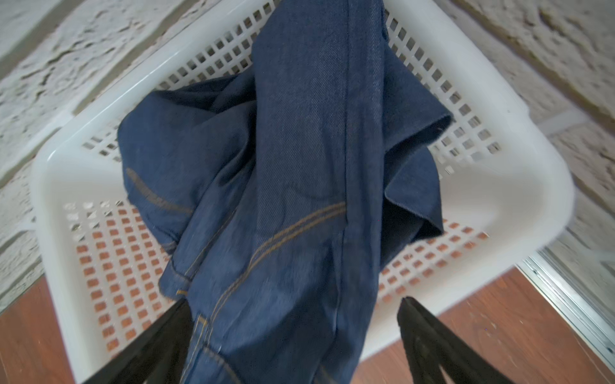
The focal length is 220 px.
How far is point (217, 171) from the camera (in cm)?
16.1
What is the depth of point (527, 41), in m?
0.13
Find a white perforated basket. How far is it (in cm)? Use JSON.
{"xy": [507, 184], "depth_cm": 14.5}
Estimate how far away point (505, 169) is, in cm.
14.4
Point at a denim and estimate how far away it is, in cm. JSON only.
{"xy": [282, 184], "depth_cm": 13.6}
